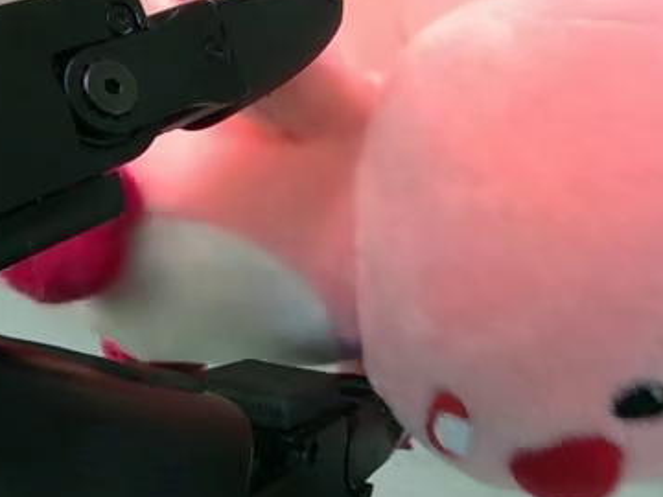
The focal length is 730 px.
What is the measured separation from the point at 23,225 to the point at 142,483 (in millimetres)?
32

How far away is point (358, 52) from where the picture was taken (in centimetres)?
18.4

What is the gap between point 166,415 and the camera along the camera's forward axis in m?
0.08

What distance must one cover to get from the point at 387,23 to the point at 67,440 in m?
0.14

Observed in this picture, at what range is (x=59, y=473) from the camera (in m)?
0.07

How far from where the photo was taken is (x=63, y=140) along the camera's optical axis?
0.263 feet

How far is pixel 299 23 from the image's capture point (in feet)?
0.35

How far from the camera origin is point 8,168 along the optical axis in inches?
2.95

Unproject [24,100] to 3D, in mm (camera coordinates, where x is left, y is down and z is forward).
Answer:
(33, -16, 76)

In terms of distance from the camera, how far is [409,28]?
0.590 ft

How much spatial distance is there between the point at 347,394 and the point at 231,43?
0.06m

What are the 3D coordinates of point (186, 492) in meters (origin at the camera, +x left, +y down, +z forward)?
(0.016, 0.027, 0.079)

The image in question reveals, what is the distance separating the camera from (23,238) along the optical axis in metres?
0.08

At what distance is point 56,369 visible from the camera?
0.07m

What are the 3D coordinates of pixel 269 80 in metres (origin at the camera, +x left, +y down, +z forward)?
(0.009, -0.024, 0.104)

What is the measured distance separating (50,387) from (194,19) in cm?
5.0
